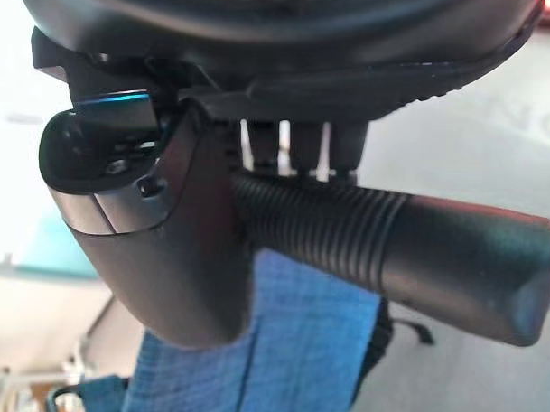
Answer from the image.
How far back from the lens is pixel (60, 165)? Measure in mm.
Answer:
53
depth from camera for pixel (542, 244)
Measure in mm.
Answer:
56
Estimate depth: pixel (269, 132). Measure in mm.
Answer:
115
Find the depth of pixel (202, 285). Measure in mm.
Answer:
73
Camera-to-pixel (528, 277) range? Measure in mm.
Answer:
56
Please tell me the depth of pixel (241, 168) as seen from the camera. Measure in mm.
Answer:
108
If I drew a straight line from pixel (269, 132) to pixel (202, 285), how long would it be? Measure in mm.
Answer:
69
